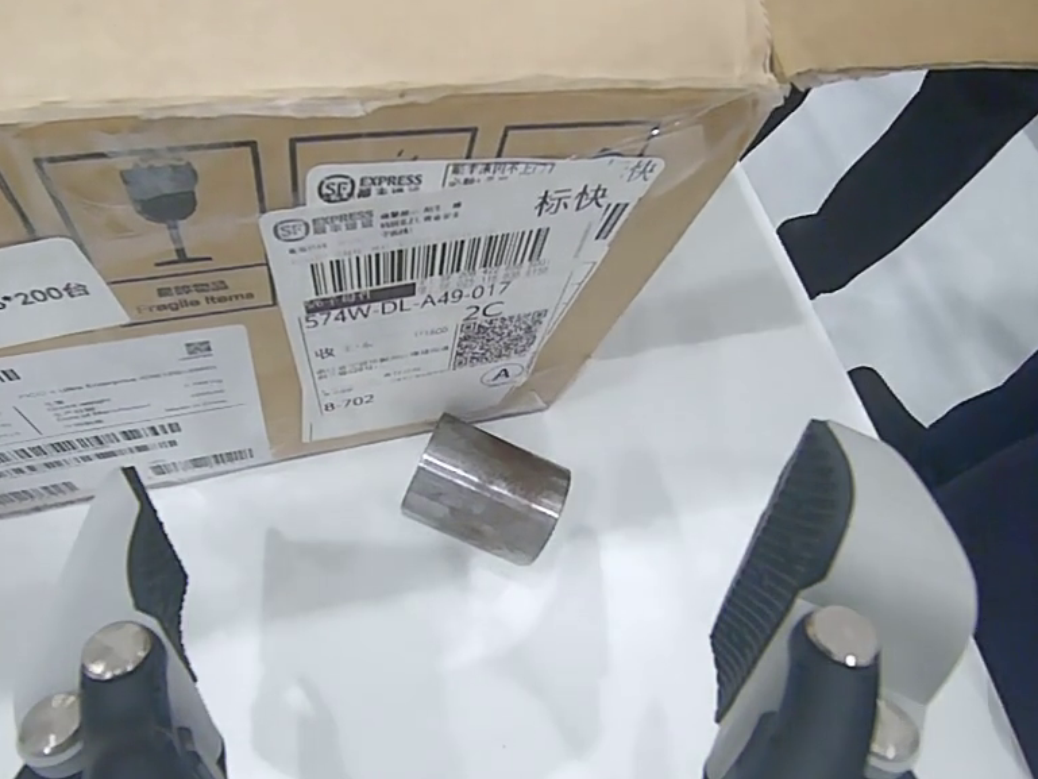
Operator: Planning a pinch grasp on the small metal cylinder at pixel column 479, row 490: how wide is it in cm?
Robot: 4.8 centimeters
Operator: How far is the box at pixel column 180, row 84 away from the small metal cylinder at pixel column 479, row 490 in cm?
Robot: 14.6 centimeters
